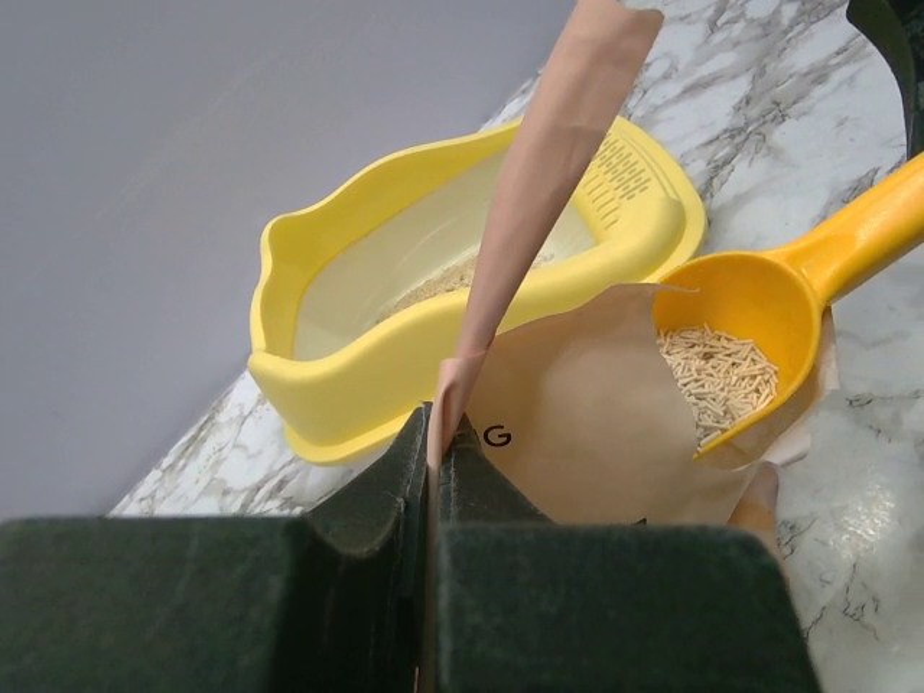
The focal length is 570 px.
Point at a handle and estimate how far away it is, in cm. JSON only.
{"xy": [852, 246], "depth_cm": 17.8}
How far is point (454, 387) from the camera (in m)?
0.106
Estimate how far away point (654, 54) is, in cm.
66.8
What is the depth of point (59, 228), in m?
0.562
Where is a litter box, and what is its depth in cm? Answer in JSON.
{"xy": [361, 295], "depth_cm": 61.3}
